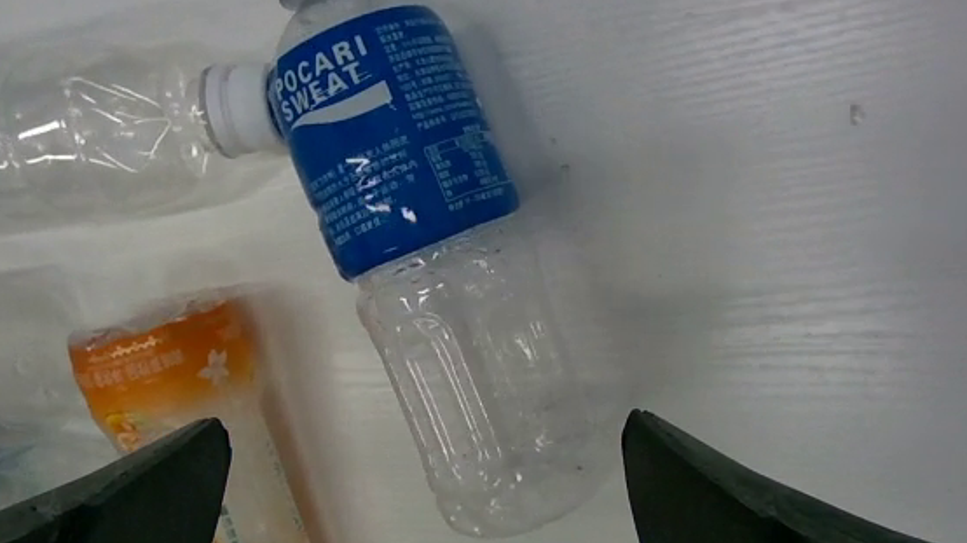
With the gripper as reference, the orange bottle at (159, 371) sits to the left.
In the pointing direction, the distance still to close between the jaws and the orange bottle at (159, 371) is 0.07 metres.
